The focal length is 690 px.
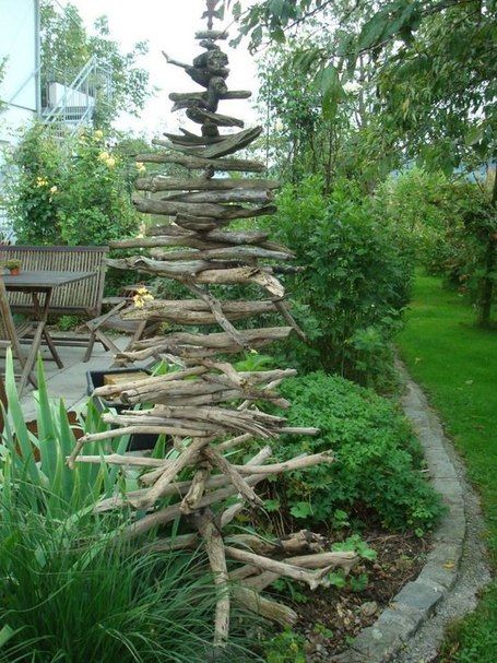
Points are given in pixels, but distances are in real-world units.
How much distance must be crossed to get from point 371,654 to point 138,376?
2.45 meters

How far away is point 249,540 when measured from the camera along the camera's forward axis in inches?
107

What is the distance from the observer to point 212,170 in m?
2.17

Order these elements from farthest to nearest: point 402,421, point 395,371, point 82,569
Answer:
point 395,371 > point 402,421 > point 82,569

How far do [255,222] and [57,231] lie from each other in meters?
4.33

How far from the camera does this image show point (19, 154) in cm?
1016

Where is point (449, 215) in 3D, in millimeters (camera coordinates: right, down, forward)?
(3077, -1773, 10570)

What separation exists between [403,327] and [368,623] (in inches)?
148

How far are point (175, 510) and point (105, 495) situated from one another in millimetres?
264

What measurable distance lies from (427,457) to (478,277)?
5356 mm

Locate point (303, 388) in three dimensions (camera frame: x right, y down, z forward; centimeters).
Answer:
(33, 34, 414)

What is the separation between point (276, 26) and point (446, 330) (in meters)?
6.93

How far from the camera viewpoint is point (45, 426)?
2.78 meters

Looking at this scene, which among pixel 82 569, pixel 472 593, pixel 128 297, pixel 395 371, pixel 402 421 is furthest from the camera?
pixel 128 297

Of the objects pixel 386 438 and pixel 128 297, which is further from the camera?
pixel 128 297

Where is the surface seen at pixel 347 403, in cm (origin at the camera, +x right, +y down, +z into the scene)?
(57, 41, 397)

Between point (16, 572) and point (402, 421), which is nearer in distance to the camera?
point (16, 572)

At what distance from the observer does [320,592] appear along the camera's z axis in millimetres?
2947

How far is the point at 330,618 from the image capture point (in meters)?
2.78

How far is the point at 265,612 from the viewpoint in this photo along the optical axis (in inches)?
98.9

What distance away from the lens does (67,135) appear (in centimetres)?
1189

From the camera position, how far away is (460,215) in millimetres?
9648

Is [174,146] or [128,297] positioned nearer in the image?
[174,146]
